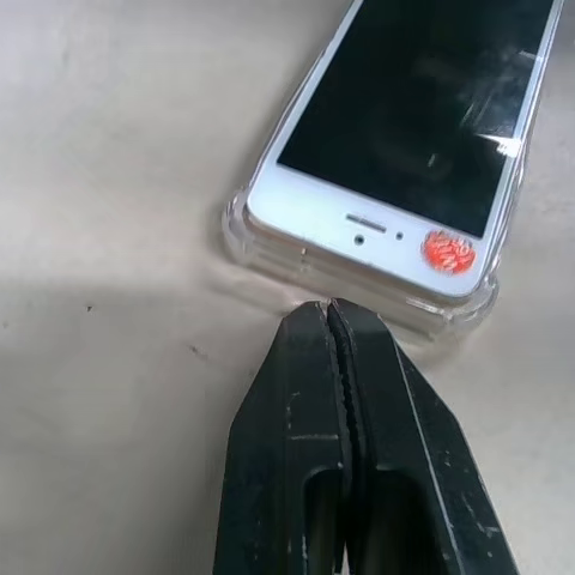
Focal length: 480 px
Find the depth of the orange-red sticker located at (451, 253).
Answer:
4.1 in from the camera.
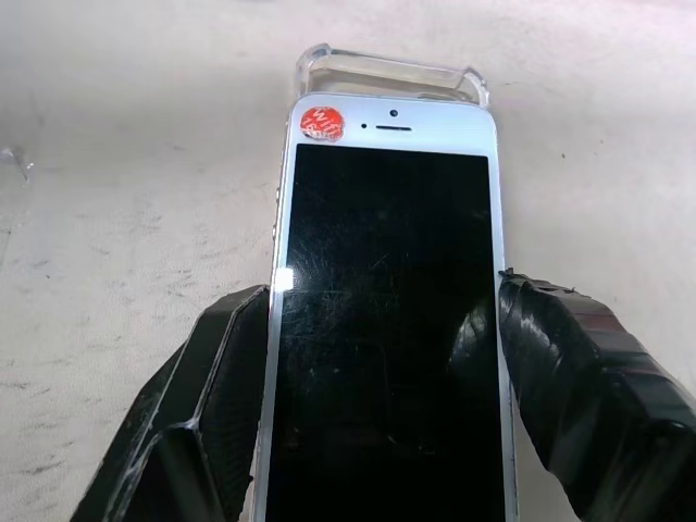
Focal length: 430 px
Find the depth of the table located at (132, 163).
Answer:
4.5 in from the camera.
